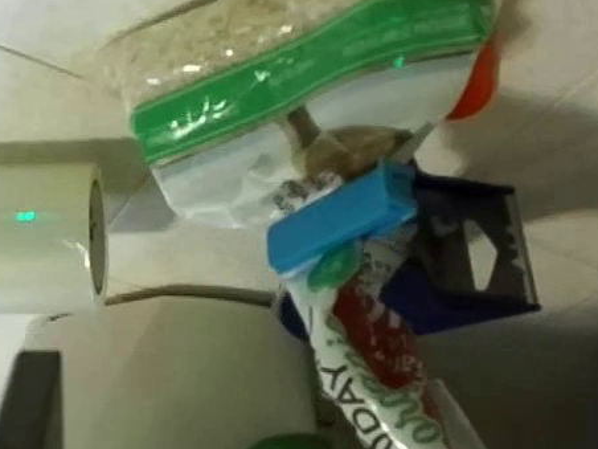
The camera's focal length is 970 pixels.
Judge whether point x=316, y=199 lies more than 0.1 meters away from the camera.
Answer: yes
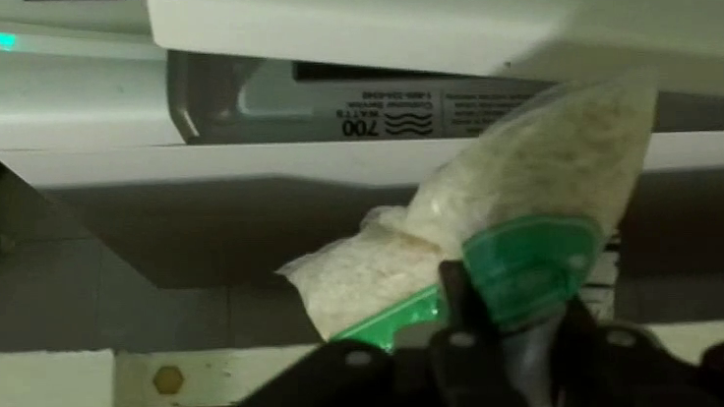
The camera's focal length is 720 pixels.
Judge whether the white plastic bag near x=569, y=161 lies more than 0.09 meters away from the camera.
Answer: yes
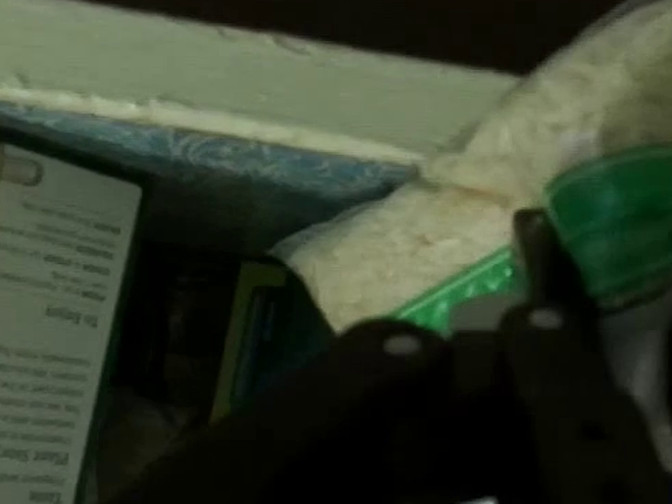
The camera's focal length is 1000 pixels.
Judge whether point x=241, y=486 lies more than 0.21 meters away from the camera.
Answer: no
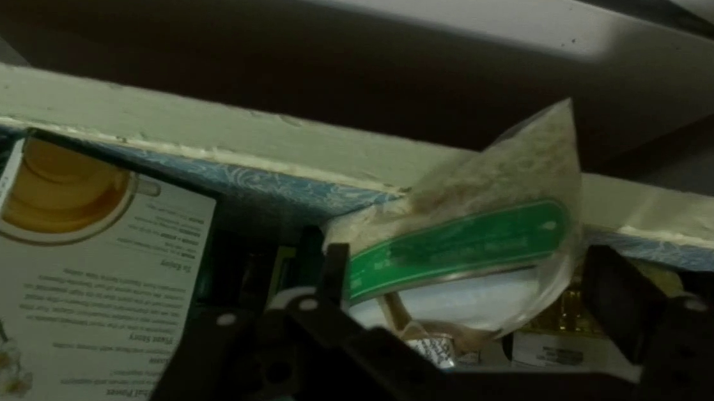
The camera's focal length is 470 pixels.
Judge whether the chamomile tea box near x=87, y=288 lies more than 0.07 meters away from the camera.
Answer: yes
